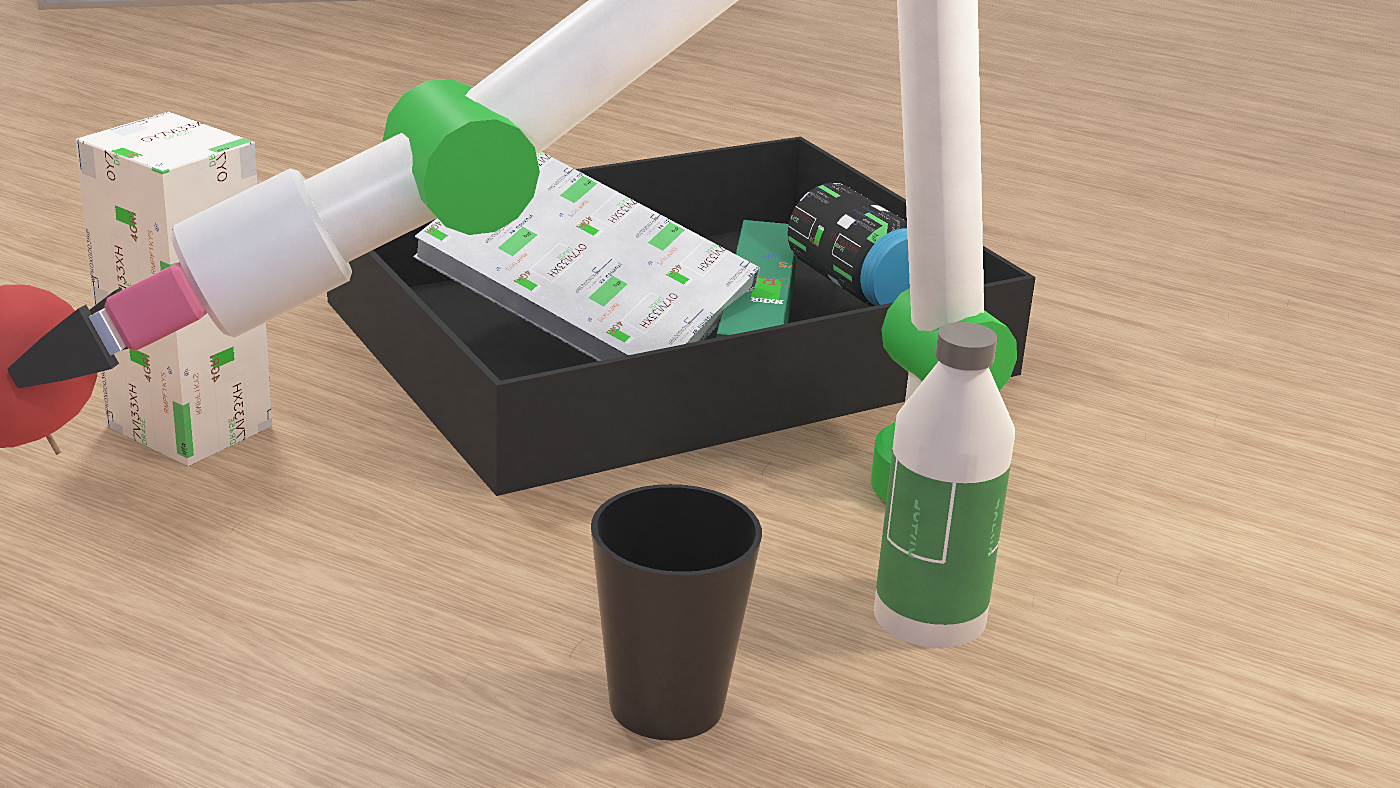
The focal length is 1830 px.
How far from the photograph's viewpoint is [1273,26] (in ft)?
6.973

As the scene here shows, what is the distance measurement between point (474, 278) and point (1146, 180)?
0.710 m

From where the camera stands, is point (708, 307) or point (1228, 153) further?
point (1228, 153)

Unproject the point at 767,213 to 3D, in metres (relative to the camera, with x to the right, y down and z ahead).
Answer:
(0.055, -0.147, 1.489)

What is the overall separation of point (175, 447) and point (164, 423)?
0.052 feet

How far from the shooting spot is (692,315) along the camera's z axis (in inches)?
47.63

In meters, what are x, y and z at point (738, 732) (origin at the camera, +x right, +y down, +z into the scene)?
(0.019, 0.169, 0.913)

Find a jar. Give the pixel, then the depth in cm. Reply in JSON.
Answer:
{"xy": [851, 242], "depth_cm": 125.4}

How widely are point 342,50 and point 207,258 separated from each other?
1.082 m

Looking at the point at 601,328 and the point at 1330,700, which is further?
the point at 601,328

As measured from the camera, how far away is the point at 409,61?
1836mm

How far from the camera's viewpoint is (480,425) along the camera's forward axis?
1.102 meters

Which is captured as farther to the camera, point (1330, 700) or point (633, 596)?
point (1330, 700)

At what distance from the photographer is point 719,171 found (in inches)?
56.96

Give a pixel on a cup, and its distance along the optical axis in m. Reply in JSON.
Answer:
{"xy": [672, 612], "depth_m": 0.857}

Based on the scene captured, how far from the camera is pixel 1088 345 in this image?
4.374 ft

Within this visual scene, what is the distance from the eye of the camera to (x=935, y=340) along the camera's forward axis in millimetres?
1055

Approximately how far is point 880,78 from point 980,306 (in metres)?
0.854

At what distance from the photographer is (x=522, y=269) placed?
121.4 cm
